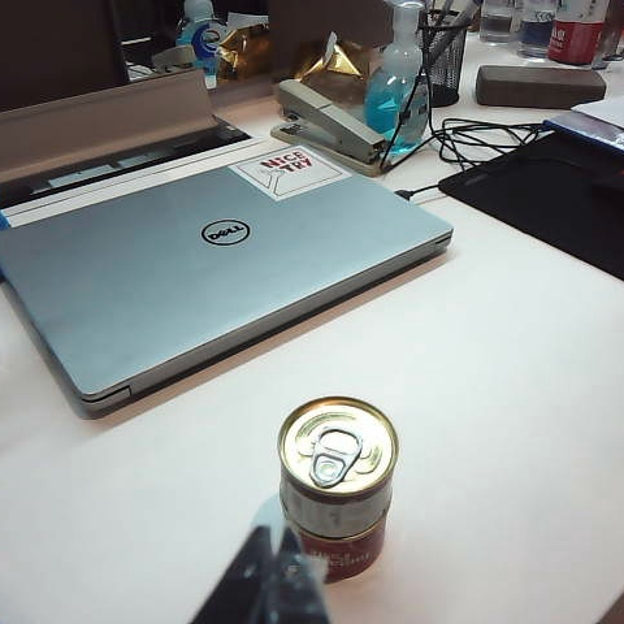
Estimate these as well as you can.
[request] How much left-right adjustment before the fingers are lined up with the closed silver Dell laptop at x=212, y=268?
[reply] 3.3 inches left
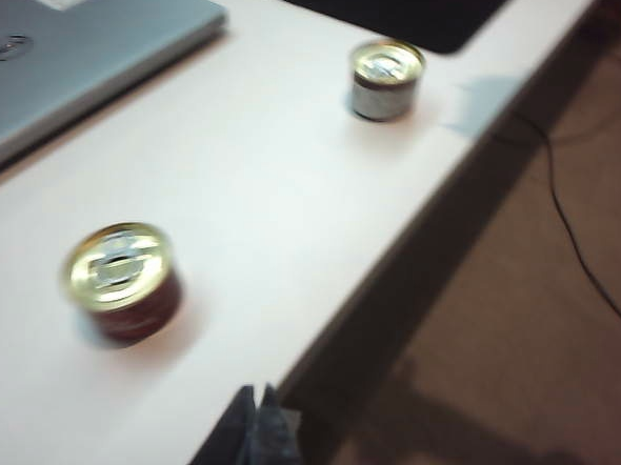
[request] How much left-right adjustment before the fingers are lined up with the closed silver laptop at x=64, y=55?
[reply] 7.6 inches left
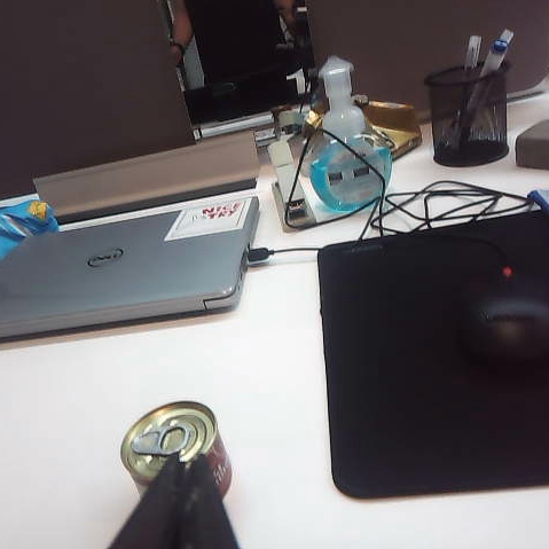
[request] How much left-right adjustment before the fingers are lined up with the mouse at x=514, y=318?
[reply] 6.6 inches right
